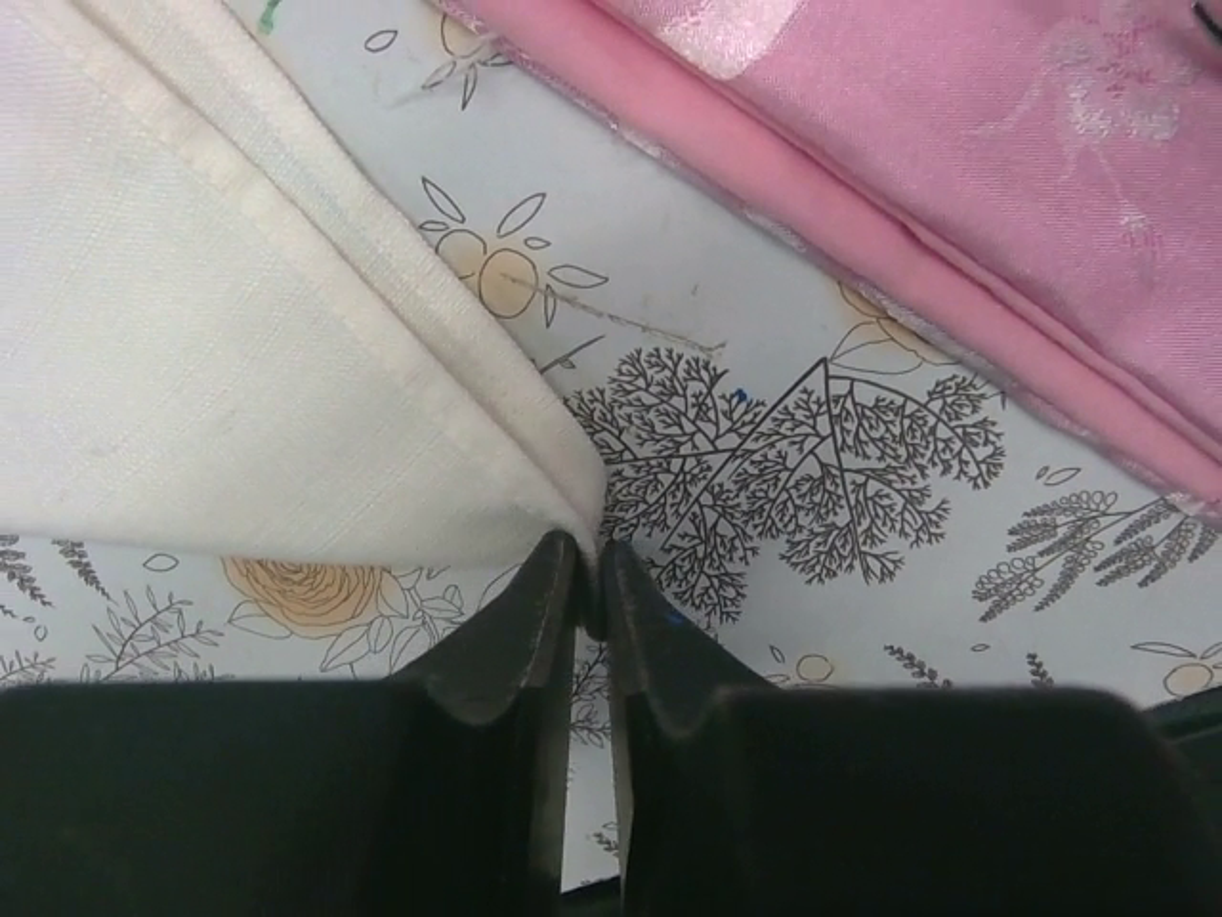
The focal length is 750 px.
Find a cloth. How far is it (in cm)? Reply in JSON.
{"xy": [249, 371], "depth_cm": 14.7}
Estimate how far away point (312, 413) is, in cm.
14.7
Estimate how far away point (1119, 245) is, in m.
0.11
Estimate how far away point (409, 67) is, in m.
0.13
